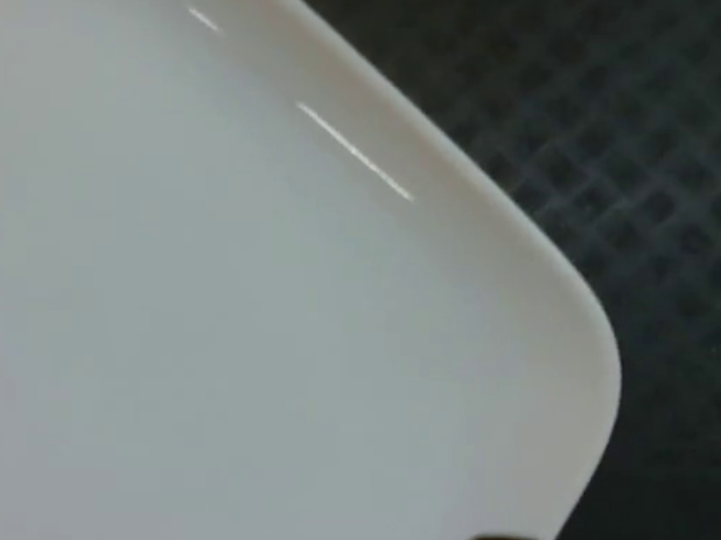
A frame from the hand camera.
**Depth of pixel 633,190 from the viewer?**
I'd say 30.2 centimeters.

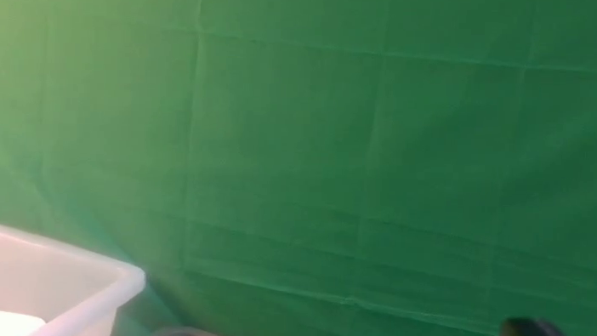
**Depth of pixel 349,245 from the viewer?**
I'd say 77.7 centimeters.

